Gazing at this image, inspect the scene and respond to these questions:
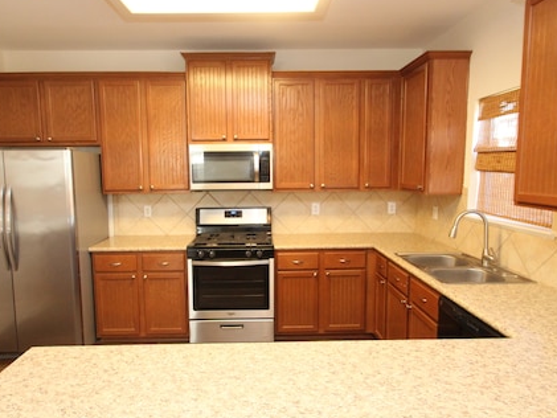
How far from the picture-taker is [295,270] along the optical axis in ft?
9.53

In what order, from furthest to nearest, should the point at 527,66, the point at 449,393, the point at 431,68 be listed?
1. the point at 431,68
2. the point at 527,66
3. the point at 449,393

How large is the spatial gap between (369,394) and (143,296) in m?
2.43

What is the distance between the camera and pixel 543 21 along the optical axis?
55.6 inches

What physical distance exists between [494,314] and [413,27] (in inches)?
91.7

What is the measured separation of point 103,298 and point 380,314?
2382 mm

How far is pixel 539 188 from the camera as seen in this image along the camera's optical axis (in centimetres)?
147

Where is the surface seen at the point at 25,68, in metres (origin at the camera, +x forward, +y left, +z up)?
(3.11, 2.44, 1.36)

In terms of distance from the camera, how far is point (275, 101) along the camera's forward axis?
2.95 metres

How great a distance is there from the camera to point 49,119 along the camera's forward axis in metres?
2.92

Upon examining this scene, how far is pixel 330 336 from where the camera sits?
302 cm

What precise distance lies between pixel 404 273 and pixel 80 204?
2593 millimetres

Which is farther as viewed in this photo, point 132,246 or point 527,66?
point 132,246

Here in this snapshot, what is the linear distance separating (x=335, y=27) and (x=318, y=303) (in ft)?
7.71

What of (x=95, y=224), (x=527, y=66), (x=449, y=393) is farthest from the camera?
(x=95, y=224)

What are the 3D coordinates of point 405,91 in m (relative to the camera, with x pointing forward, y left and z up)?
(2.90, -1.13, 1.05)

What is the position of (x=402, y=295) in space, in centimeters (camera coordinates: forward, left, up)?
(236, -89, -61)

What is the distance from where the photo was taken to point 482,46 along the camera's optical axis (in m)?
2.34

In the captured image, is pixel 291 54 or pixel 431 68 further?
pixel 291 54

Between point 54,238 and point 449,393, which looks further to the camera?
point 54,238

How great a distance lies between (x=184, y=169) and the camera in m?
3.02

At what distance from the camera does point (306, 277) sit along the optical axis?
9.58ft

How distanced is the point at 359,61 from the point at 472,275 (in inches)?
87.1
